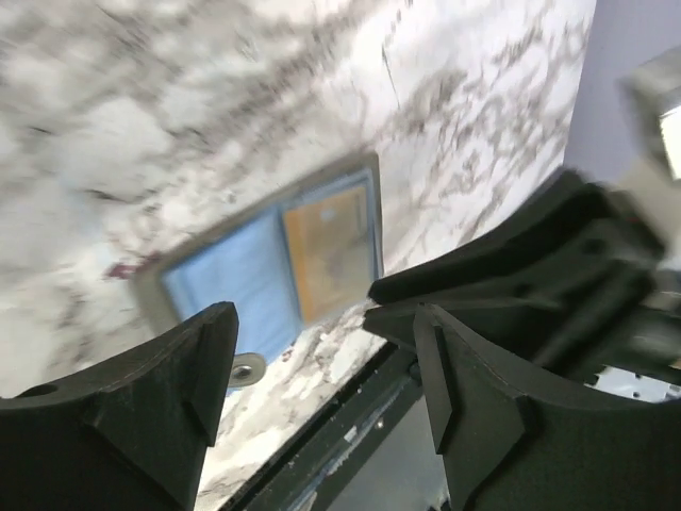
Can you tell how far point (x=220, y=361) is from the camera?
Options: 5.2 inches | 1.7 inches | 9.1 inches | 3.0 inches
5.2 inches
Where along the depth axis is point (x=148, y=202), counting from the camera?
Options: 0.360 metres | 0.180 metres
0.180 metres
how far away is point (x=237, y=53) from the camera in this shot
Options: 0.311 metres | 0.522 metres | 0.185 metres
0.185 metres
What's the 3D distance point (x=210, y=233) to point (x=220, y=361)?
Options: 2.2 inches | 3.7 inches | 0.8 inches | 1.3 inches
3.7 inches
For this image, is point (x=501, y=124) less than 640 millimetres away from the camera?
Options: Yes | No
Yes
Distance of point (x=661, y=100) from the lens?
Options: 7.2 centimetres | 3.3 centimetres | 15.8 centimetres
15.8 centimetres
